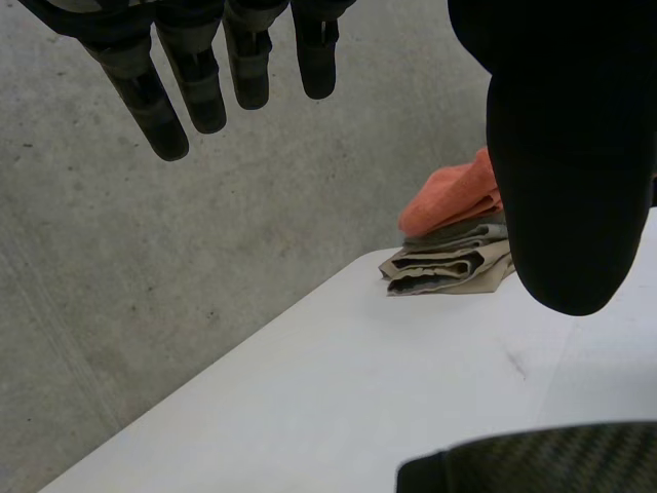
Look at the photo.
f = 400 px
(1) what is distance between the surface at (76,192) and the surface at (230,139)
Use centimeters. Round it. Number only.
Solution: 30
(2) Is the surface at (177,308) set back farther from the camera than the surface at (22,144)? (Y/N)
Solution: Y.
(3) Report the point-to-point distance between the surface at (177,308) and the surface at (22,144). Use centimeters. Round it. Number only.
Solution: 32
